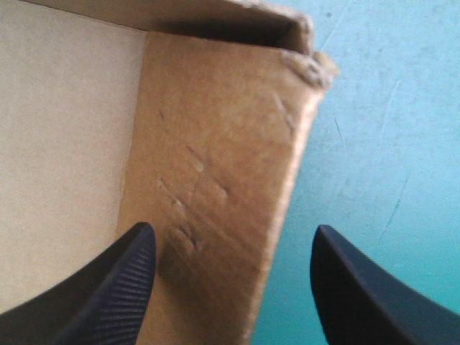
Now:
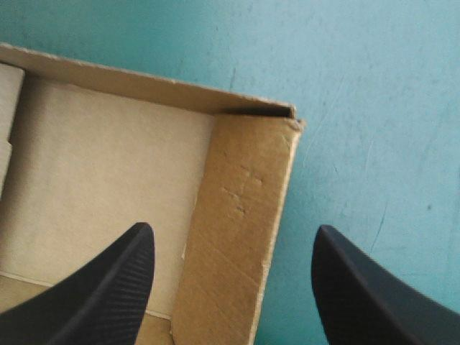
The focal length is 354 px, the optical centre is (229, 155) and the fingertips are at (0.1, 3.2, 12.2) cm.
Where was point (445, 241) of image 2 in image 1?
out of view
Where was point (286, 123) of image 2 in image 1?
[287, 64]
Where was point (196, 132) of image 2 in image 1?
[110, 61]
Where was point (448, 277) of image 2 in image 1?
out of view
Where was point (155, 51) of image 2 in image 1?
out of view
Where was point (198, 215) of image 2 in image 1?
[125, 210]
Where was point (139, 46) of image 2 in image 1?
out of view
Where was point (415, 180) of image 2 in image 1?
[452, 145]
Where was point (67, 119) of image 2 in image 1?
out of view
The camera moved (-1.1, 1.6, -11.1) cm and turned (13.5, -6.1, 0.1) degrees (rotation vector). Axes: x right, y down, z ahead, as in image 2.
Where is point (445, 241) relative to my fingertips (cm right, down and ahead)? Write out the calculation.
In image 1: out of view, so can't triangulate
Depth ≈ 27.5 cm
Right of the camera ≈ 16.6 cm
Down from the camera ≈ 6.6 cm
Offset = (right, down, depth) - fingertips = (16.6, 6.6, 27.5) - (0.1, 3.2, 12.2) = (16.5, 3.4, 15.3) cm
Between the fingers? no
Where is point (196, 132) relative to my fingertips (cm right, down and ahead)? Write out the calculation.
In image 1: (110, 61)
Lens distortion: small
Without the rotation = (110, 61) rotated by (-13.5, 6.1, -0.1) degrees = (154, 148)
Disparity in x = 154 - 196 = -42 px
Pixels from centre = 154 - 229 = -75 px
Depth = (focal length × move right - pixels from centre × move ahead) / disparity = (354 × (-1.1) - (-75) × (-11.1)) / (-42) = (-389.4 - 832.5) / (-42) = -1221.9 / (-42) = 29.1 cm
Right of the camera = (x - centre x) × depth / focal length = (196 - 229) × 29.1 / 354 = -2.7 cm
Down from the camera = (y - centre y) × depth / focal length = (132 - 155) × 29.1 / 354 = -1.9 cm
Offset = (right, down, depth) - fingertips = (-2.7, -1.9, 29.1) - (0.1, 3.2, 12.2) = (-2.8, -5.1, 16.9) cm
Between the fingers? no
